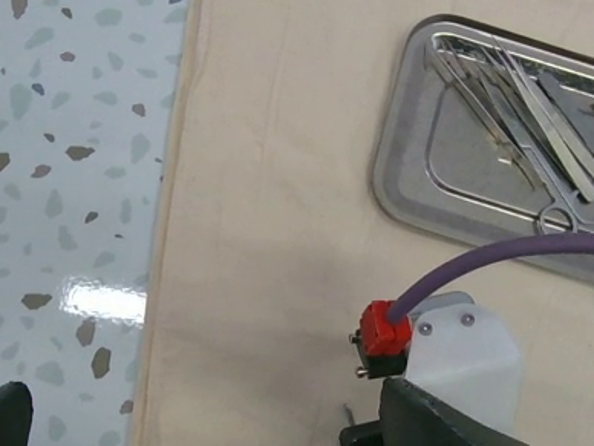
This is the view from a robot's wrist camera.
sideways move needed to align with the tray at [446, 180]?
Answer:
15.7 centimetres right
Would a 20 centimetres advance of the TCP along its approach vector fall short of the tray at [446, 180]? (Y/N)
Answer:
Y
